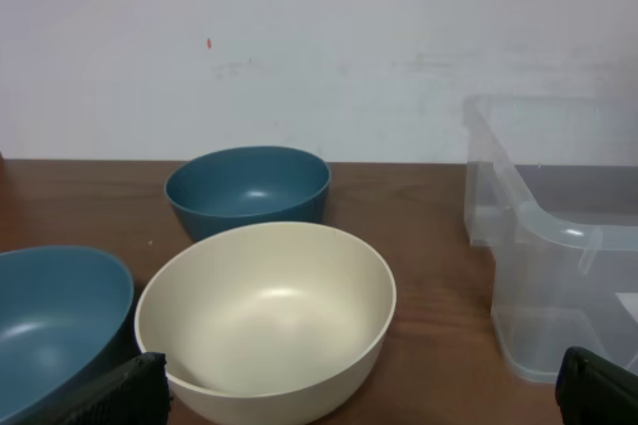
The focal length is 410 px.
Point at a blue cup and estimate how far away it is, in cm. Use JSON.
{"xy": [256, 184], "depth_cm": 48.2}
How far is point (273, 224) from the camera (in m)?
0.332
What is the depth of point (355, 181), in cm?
54.8
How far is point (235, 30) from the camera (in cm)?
51.4
